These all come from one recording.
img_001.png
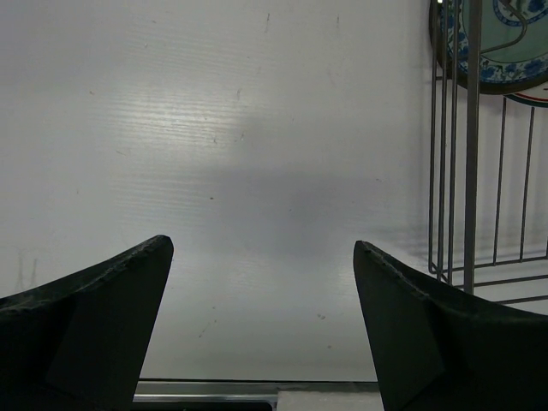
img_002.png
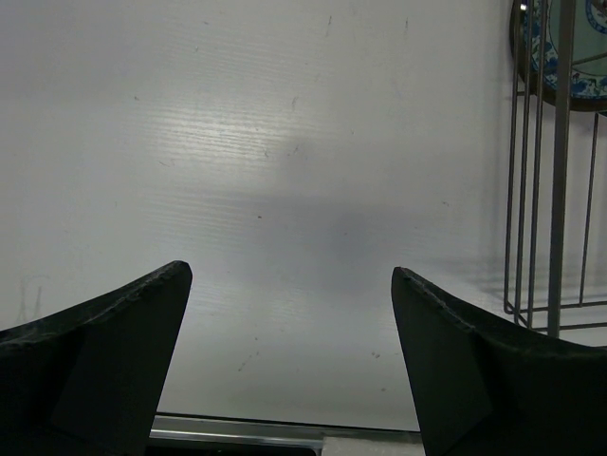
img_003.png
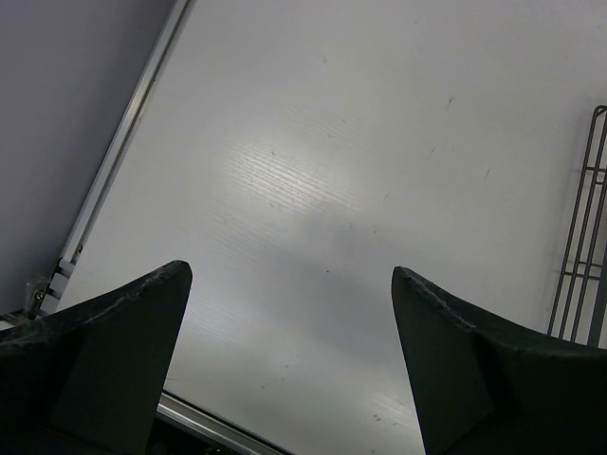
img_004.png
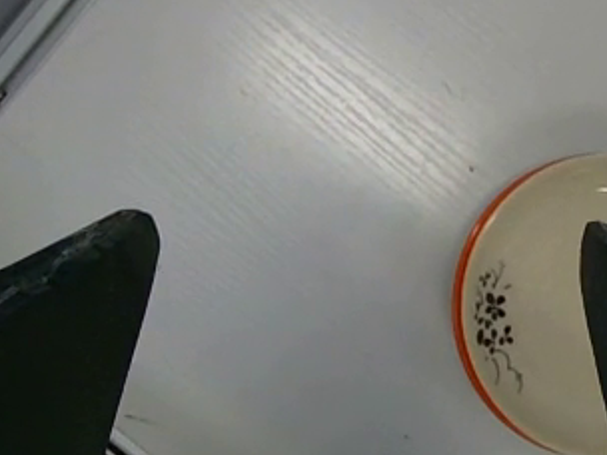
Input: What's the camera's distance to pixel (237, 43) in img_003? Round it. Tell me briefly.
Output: Estimated at 41 cm.
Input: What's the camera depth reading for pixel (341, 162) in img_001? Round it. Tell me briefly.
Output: About 33 cm from the camera.
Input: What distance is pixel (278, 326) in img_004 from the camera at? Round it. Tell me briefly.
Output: About 42 cm.
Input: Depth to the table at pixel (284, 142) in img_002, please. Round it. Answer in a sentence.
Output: Its depth is about 32 cm.
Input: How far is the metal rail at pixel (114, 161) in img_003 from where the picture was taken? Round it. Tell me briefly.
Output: 43 cm from the camera.
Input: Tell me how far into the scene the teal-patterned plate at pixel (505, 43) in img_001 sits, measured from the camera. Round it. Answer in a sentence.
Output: The camera is 31 cm from the teal-patterned plate at pixel (505, 43) in img_001.
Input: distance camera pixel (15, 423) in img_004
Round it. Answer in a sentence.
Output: Pixel (15, 423) in img_004 sits about 11 cm away.
